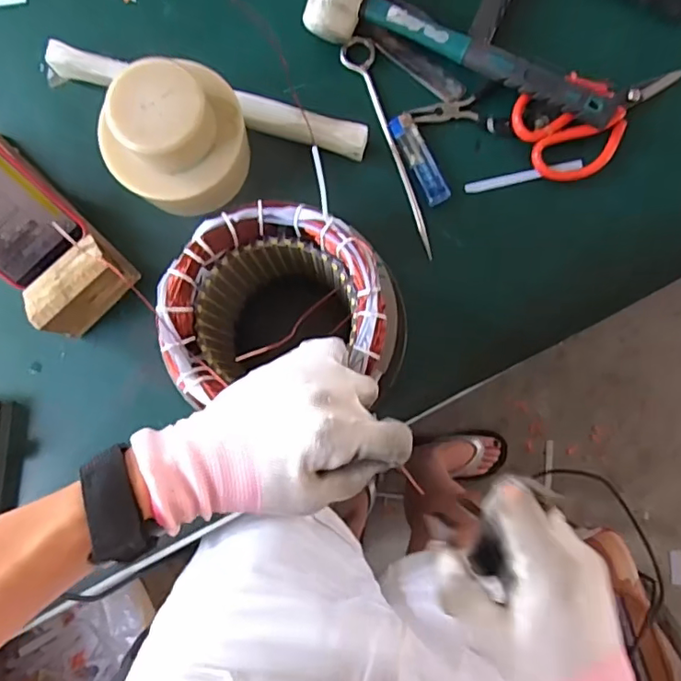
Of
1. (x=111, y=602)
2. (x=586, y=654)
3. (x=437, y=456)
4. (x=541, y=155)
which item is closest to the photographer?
(x=586, y=654)

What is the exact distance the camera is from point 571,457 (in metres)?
1.197

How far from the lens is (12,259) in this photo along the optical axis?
486mm

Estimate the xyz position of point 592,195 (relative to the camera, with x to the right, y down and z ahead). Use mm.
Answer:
(231, -133, 517)

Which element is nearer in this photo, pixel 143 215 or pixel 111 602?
pixel 143 215

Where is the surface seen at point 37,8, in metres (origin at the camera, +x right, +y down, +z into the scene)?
(-0.294, -0.322, 0.547)

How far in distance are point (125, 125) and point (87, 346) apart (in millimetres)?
213

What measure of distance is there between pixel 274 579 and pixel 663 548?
1111 mm

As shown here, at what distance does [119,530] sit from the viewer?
26.3 cm

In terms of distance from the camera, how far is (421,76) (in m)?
0.528

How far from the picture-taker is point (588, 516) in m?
1.159

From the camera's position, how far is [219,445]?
0.290 meters

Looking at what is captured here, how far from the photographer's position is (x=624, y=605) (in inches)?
25.57

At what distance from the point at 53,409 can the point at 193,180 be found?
25.3 centimetres

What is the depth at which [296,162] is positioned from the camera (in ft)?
1.674

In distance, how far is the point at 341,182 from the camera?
0.526 metres

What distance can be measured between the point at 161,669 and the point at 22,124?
492 mm

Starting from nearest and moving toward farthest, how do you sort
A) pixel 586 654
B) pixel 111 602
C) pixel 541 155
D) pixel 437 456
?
pixel 586 654
pixel 541 155
pixel 111 602
pixel 437 456

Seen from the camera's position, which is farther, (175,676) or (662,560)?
(662,560)

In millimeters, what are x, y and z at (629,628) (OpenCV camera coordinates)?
(326, 324, 635)

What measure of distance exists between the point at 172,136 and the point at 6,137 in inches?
9.05

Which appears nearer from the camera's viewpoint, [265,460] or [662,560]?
[265,460]

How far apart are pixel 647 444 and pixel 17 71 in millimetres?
1265
